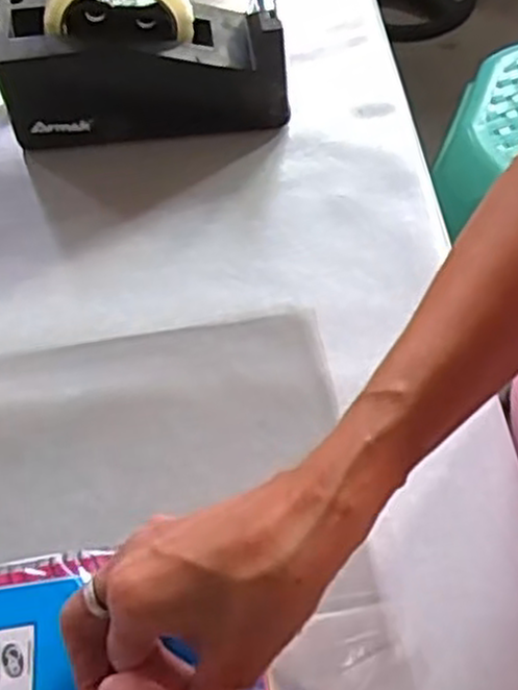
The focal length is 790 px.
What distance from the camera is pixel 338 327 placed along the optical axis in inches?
20.13

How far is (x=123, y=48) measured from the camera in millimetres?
505

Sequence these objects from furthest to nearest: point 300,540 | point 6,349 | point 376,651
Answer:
point 6,349
point 376,651
point 300,540

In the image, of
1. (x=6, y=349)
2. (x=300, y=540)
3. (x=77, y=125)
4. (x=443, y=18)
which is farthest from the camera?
(x=443, y=18)

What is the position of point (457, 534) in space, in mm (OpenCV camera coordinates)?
(108, 100, 454)

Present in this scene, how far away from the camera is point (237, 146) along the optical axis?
581 millimetres

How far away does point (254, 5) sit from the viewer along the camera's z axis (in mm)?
540

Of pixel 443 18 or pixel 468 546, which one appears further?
pixel 443 18

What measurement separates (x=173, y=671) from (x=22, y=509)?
15.4cm

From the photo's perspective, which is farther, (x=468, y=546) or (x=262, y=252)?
(x=262, y=252)

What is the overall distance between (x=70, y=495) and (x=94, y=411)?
49mm

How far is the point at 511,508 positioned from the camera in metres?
0.454

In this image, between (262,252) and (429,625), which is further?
(262,252)

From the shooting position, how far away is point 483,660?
16.73 inches

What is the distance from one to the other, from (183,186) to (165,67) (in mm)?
88

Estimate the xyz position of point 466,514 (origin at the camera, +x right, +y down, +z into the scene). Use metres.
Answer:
(0.115, 0.090, 0.458)

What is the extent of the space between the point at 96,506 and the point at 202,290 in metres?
0.147

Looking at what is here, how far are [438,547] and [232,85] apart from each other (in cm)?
32.6

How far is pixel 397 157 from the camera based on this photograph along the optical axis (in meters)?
0.568

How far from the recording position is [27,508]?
0.456 metres

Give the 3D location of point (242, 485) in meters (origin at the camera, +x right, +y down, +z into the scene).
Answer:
(-0.009, 0.075, 0.464)

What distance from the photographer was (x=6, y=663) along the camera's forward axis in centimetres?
37.1

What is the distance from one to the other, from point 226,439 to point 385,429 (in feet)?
0.617
